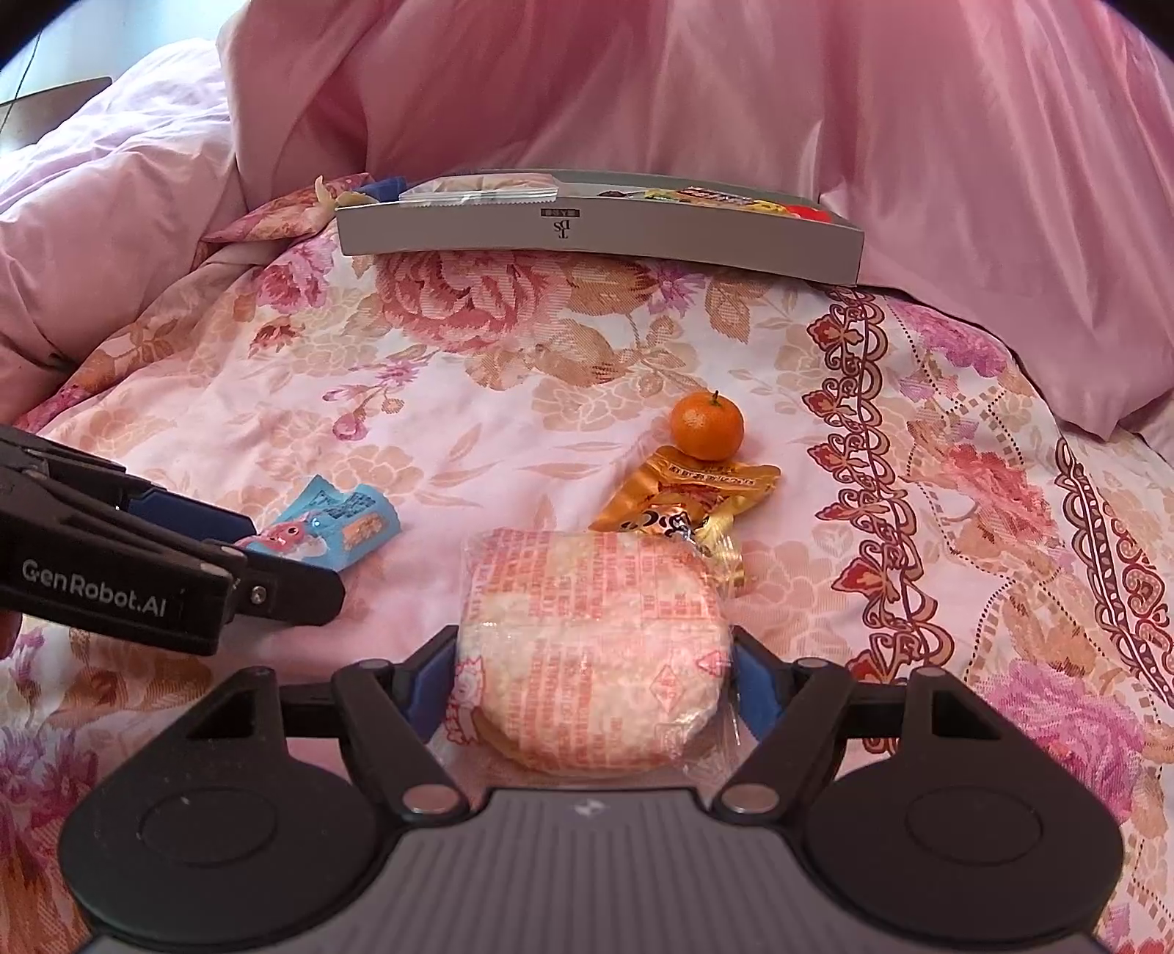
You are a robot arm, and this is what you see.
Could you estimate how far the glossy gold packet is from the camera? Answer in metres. Around 0.213 metres.
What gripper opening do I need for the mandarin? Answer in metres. I'd estimate 0.035 metres.
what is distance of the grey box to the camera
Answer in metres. Estimated at 0.279 metres.
